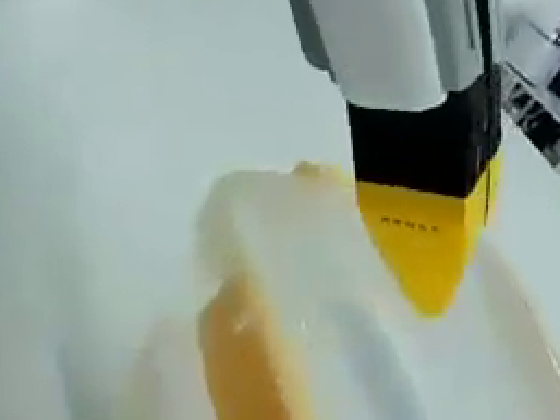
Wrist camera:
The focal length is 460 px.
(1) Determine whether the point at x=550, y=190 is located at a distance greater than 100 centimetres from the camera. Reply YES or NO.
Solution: NO
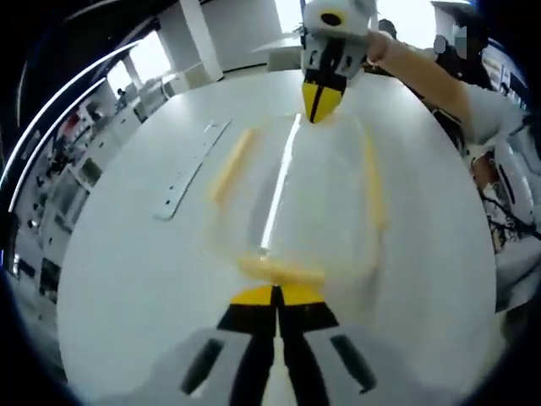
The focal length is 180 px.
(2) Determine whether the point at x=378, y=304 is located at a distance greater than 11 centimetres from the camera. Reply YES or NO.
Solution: YES
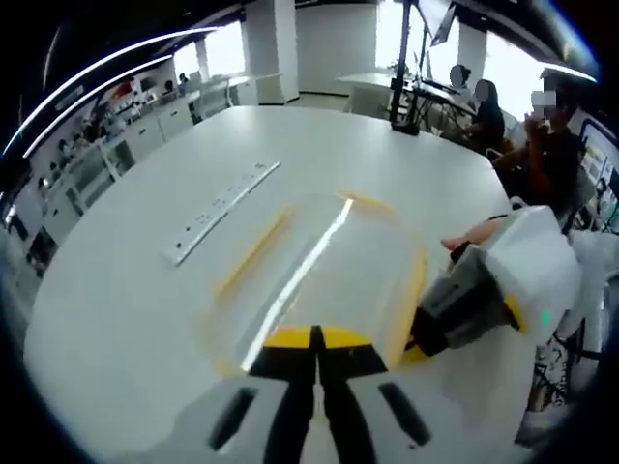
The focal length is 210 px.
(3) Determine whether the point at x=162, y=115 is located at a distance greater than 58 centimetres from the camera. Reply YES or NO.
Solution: YES
